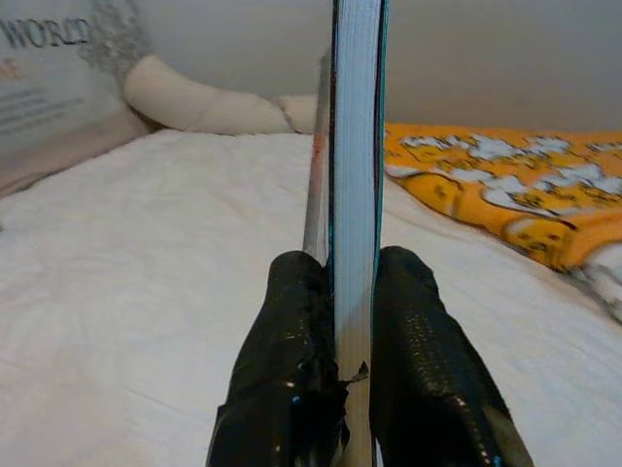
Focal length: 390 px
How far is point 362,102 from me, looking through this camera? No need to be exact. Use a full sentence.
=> Measured from the camera, point 362,102 is 3 in away.
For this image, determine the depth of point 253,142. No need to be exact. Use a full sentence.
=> Seen from the camera, point 253,142 lies at a depth of 44 in.
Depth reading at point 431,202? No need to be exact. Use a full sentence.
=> From the viewpoint of this photo, point 431,202 is 29 in away.
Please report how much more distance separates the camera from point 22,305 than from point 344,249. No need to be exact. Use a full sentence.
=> With point 344,249 set to zero depth, point 22,305 sits at 15 in.
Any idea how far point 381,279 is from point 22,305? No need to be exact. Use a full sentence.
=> The distance separating point 381,279 and point 22,305 is roughly 20 in.
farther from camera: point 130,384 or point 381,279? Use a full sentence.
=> Of point 130,384 and point 381,279, the more remote from the camera is point 130,384.
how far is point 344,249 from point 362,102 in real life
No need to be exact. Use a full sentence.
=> A straight line from point 362,102 to point 344,249 would be 1 in long.
